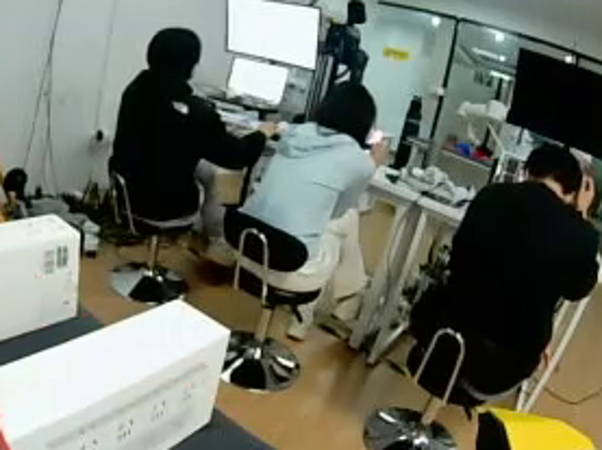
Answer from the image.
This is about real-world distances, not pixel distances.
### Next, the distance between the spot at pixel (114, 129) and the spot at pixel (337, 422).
2.40 m.

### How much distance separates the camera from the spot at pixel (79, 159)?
2.75 m.

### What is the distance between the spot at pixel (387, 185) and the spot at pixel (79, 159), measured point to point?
2.06 m.

